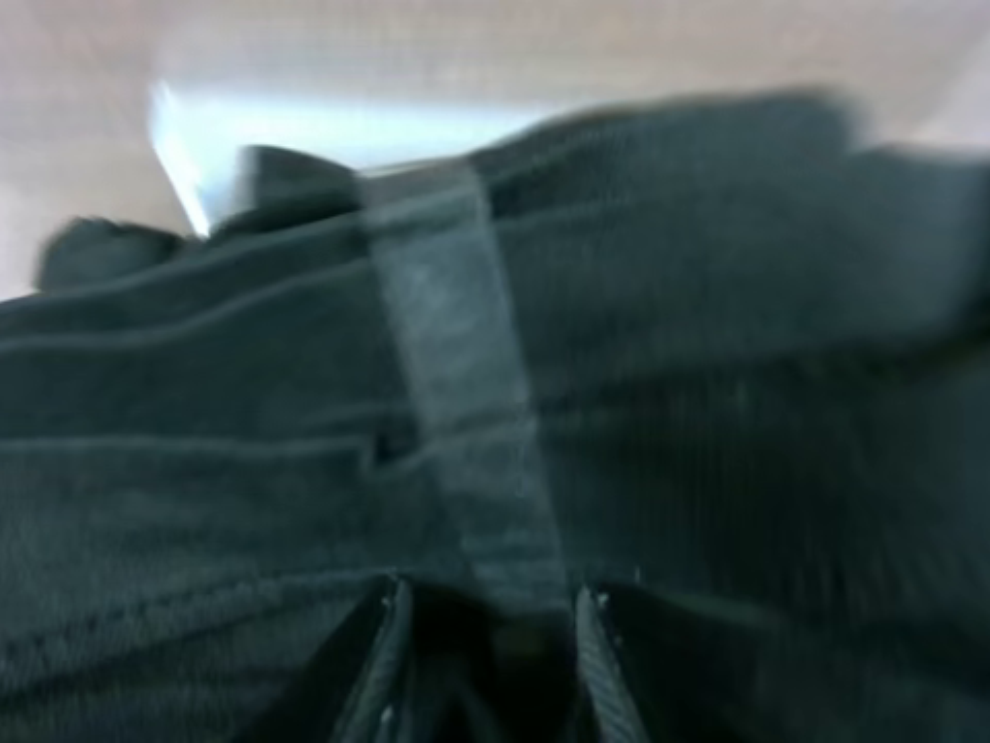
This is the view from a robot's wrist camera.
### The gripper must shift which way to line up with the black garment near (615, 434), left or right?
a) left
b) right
b

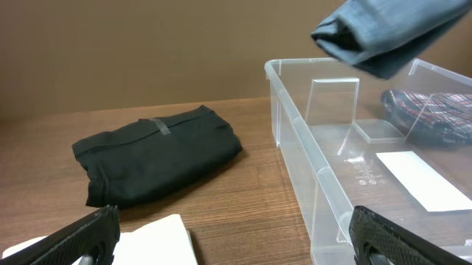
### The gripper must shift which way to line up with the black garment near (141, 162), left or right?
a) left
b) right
a

